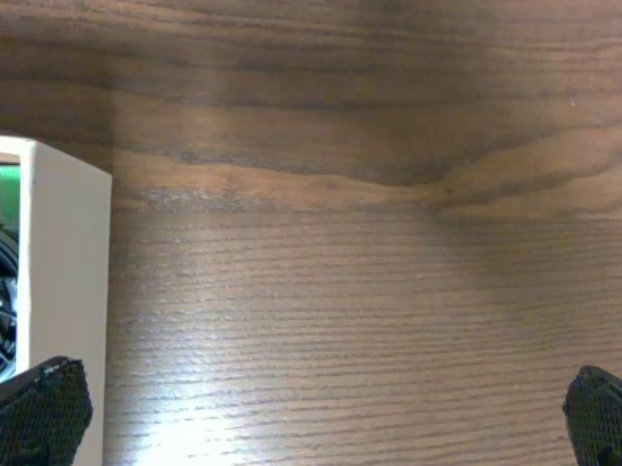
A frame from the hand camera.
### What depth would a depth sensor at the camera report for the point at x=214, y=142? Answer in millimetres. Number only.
227

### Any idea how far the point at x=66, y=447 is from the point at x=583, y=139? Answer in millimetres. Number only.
270

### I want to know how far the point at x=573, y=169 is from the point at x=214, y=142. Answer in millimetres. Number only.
185

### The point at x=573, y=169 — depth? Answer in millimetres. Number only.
264

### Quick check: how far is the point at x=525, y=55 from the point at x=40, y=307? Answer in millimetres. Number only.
246

